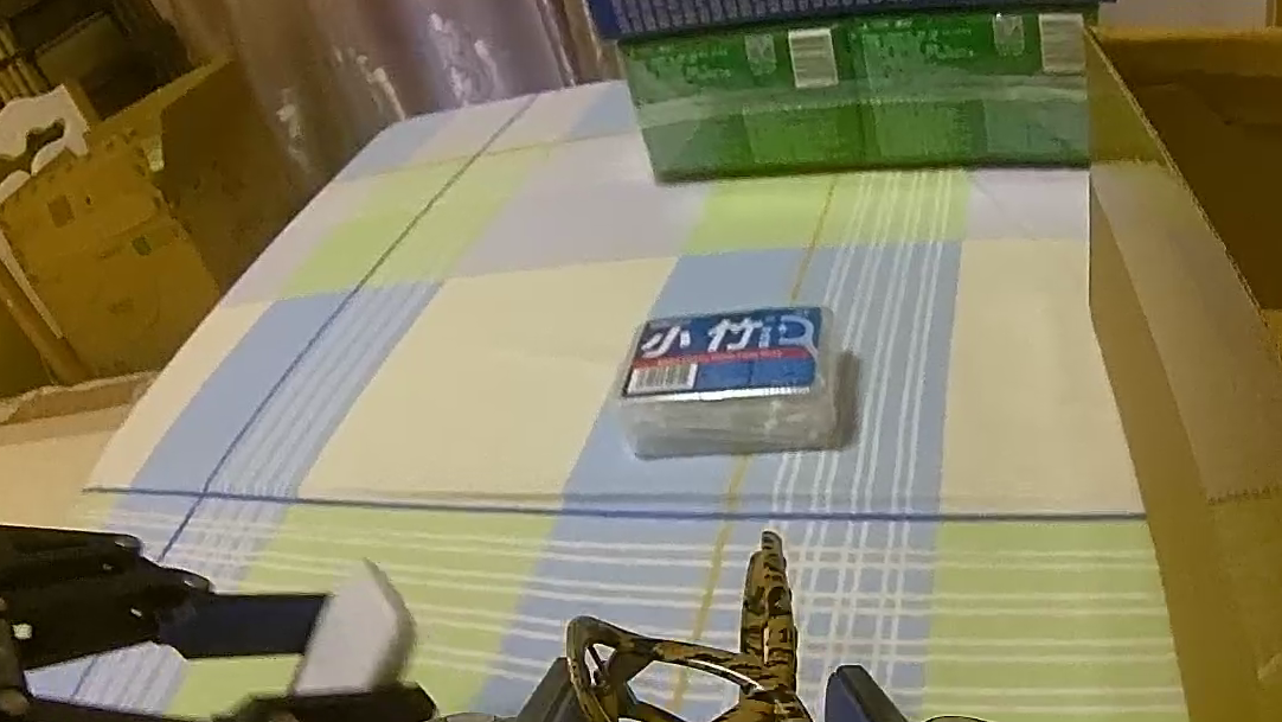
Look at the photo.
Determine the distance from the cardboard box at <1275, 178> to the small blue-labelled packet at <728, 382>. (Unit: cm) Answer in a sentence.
The straight-line distance between the cardboard box at <1275, 178> and the small blue-labelled packet at <728, 382> is 23.3 cm.
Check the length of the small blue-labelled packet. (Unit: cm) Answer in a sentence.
The actual length of the small blue-labelled packet is close to 8.2 cm.
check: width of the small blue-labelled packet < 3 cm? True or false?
false
